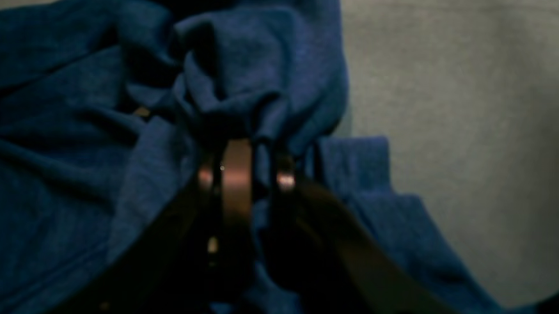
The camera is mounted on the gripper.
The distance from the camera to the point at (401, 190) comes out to 0.127 metres.
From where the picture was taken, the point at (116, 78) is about 0.160 metres away.
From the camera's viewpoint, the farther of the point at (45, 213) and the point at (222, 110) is the point at (45, 213).
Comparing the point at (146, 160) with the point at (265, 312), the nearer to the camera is the point at (265, 312).
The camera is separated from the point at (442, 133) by 0.132 metres.
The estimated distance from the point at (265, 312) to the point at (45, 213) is 0.108 metres.
